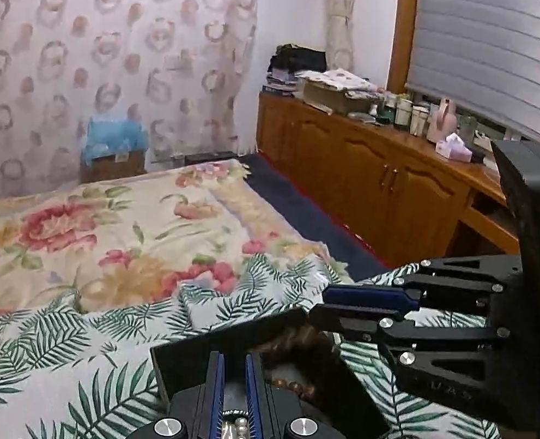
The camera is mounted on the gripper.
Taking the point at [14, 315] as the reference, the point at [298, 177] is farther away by 1.5 m.
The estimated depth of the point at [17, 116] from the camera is 1.4 m.
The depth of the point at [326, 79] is 1.7 m.
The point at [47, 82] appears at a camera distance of 1.4 m.
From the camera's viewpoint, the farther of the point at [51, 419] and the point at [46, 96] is the point at [46, 96].
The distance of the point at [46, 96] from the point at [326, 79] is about 1.5 m.
